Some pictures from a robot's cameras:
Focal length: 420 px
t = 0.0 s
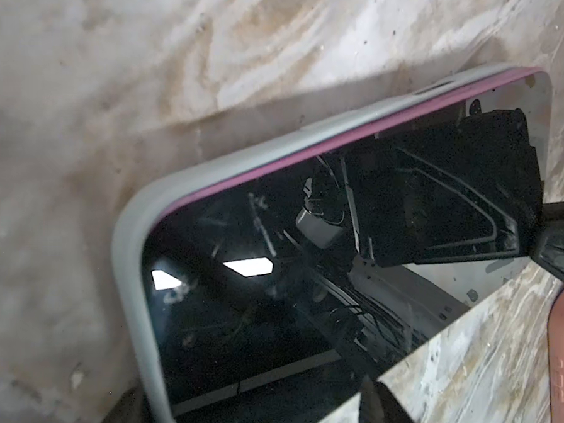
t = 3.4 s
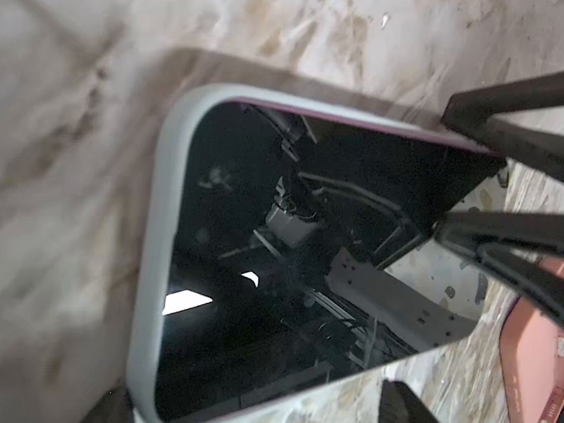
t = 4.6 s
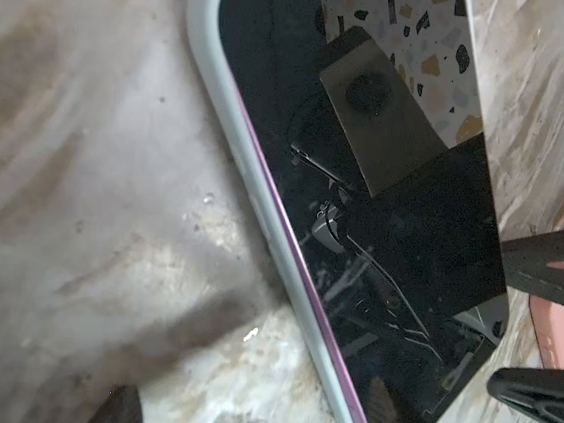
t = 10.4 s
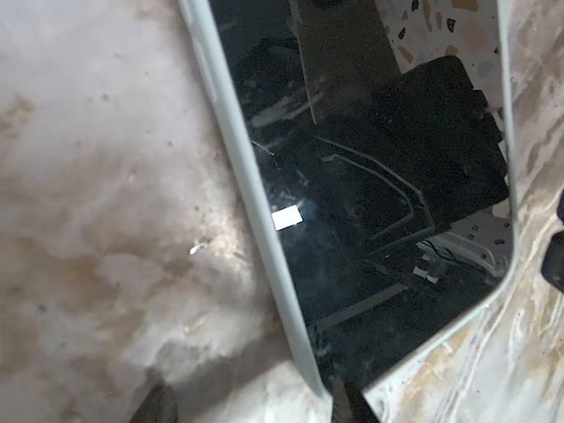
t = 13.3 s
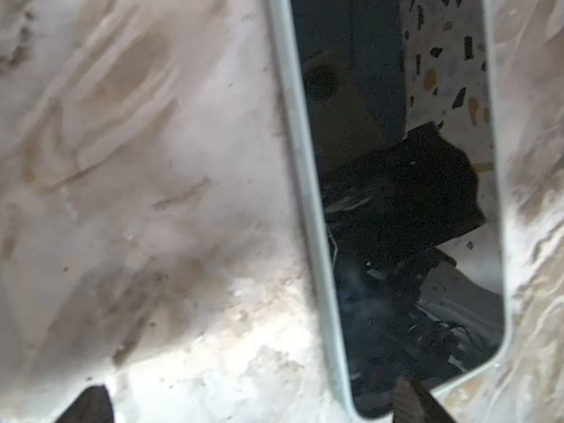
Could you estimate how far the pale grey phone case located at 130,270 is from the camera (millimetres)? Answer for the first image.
Approx. 75 mm
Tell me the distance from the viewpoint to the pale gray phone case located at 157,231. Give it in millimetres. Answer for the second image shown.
Approx. 89 mm
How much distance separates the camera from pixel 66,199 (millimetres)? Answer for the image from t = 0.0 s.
Approx. 77 mm
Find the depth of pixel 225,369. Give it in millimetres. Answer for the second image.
Approx. 107 mm
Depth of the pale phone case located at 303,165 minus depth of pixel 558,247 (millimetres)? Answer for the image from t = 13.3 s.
Approx. -60 mm
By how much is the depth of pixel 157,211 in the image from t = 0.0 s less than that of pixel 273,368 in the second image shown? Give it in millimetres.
43 mm
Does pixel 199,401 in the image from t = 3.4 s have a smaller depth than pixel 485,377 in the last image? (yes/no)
Yes
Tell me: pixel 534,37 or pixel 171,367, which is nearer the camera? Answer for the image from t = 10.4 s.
Pixel 171,367
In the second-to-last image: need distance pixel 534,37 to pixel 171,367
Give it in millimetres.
Approx. 132 mm
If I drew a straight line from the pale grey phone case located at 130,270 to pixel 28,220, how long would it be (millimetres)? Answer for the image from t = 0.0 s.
Approx. 20 mm
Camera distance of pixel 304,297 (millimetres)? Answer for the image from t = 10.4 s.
Approx. 102 mm
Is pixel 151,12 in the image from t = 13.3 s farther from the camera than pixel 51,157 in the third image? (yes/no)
Yes
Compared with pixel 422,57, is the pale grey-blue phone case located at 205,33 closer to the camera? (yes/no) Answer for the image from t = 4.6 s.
Yes
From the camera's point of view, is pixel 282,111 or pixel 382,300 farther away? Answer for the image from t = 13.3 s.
Pixel 382,300
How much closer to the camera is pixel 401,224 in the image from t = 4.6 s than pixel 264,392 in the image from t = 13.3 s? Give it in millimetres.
28 mm
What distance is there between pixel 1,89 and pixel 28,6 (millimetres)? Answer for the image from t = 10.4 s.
Approx. 14 mm
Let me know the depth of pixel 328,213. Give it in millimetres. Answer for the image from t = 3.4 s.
Approx. 121 mm
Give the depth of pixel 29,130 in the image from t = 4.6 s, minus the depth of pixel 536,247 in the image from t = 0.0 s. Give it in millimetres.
-94 mm
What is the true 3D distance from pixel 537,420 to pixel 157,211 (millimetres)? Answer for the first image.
Approx. 293 mm
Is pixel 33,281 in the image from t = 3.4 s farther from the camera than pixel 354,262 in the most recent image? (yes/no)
No
